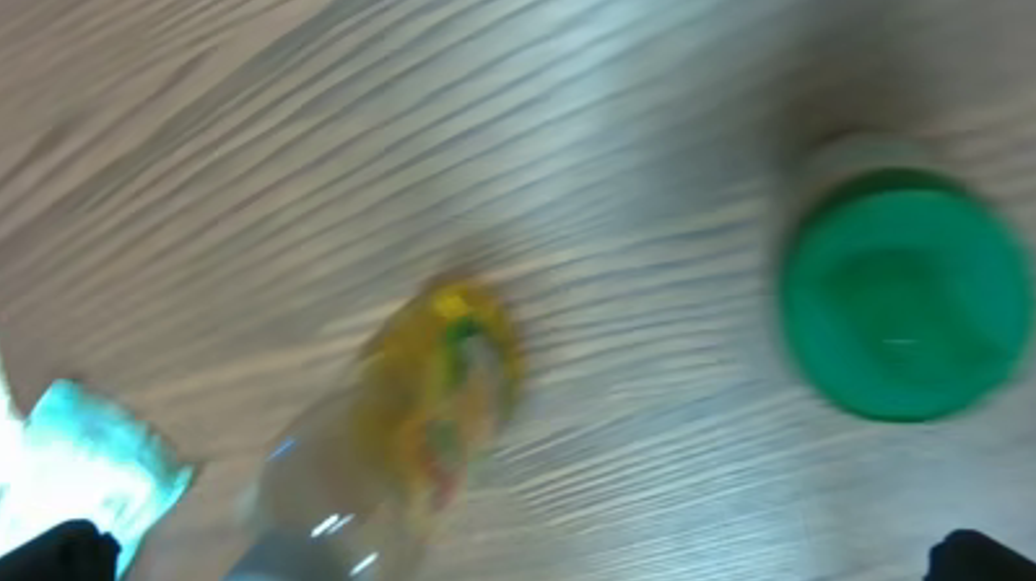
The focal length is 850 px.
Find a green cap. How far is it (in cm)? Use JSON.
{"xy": [910, 302], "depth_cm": 21.3}
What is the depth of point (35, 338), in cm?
38.7
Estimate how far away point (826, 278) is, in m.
0.217
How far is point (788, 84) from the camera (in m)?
0.283
